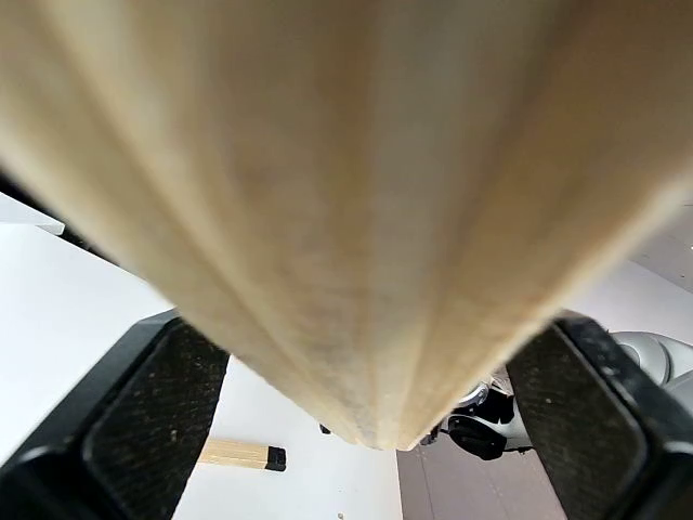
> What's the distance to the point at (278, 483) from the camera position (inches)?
15.0 inches
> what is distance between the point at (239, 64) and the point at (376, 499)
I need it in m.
0.483 meters
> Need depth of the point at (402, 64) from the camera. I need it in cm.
7.3 centimeters
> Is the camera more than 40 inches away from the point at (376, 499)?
no
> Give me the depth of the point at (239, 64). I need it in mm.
78 millimeters
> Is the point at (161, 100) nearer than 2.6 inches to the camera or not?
no
